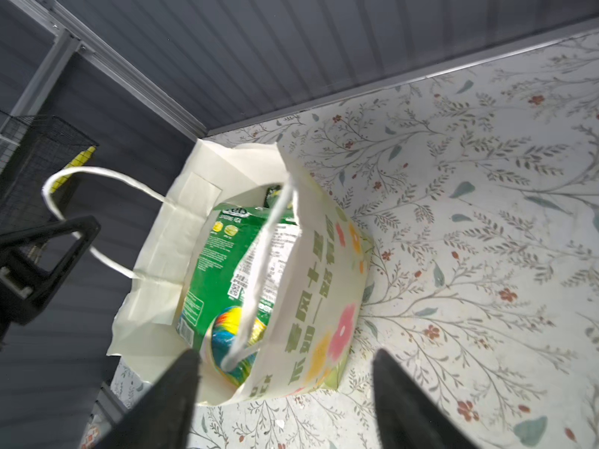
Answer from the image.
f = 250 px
Is the surface at (72, 320) less than 38 cm out from the lens? Return JSON.
Answer: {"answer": false}
depth of the surface at (0, 216)
Report lengths in cm. Return JSON.
Answer: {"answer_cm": 46.8}
What is the depth value of the surface at (319, 63)? Report lengths in cm. Return JSON.
Answer: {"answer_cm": 52.3}
What's the distance from my viewpoint to the surface at (541, 48)? Report lengths in cm. Return JSON.
Answer: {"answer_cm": 36.7}
Which is at less depth: the surface at (358, 70) or the surface at (10, 317)? Return JSON.
Answer: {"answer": "surface at (10, 317)"}
